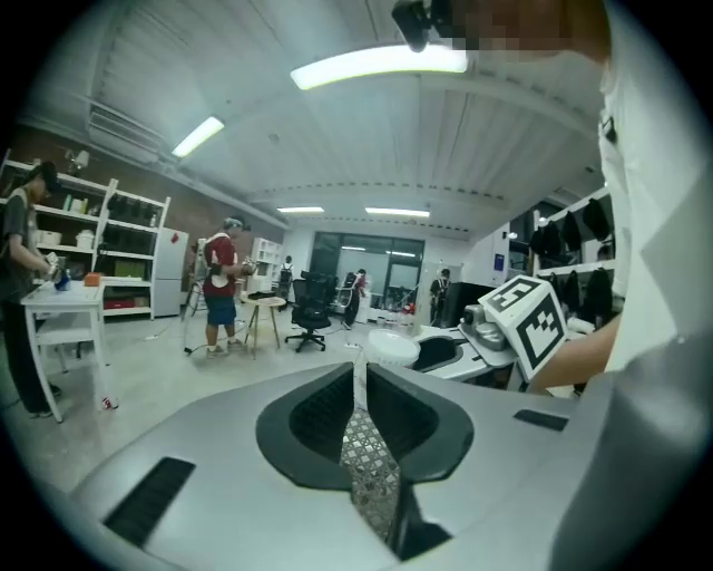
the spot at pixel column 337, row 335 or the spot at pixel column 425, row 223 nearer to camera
spot at pixel column 337, row 335

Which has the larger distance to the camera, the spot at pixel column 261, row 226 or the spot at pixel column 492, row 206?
spot at pixel column 261, row 226

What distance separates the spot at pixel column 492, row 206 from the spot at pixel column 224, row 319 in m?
4.12

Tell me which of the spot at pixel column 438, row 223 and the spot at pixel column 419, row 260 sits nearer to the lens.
spot at pixel column 438, row 223

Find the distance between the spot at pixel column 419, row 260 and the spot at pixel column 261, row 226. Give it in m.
4.69

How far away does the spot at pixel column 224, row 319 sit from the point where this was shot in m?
1.50

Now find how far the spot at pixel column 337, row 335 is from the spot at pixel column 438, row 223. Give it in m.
3.62

